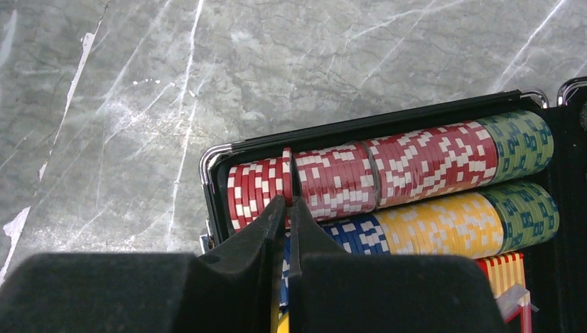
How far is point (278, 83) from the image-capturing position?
19.5cm

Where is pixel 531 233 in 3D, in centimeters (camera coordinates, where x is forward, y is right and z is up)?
(17.2, 13.6, -3.8)

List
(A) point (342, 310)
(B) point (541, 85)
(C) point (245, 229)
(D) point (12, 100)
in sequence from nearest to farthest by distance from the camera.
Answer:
(A) point (342, 310), (C) point (245, 229), (D) point (12, 100), (B) point (541, 85)

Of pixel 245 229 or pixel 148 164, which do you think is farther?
pixel 148 164

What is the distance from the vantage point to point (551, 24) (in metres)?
0.21

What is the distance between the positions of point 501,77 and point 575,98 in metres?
0.05

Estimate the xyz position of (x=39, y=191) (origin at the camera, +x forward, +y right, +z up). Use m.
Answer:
(0.186, -0.152, -0.015)

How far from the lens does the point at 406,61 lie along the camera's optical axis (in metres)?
0.20

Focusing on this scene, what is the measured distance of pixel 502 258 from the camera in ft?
0.64

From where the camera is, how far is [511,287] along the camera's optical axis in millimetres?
195

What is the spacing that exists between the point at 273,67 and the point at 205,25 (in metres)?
0.05

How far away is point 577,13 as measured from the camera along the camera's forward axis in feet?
0.70

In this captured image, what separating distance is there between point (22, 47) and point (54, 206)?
9.4cm

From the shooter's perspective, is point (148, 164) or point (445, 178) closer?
point (445, 178)

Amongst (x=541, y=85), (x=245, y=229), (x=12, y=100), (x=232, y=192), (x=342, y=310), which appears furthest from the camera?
(x=541, y=85)

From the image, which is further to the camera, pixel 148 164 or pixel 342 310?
pixel 148 164

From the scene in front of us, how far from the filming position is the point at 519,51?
21.1 cm

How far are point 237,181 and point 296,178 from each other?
1.19 inches

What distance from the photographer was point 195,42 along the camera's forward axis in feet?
0.61

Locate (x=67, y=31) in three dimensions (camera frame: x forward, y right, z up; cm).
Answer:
(17.9, -13.2, 7.8)

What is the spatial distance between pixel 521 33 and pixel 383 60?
10.3 centimetres

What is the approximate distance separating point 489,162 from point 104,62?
8.96 inches

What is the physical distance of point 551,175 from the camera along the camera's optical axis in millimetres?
176
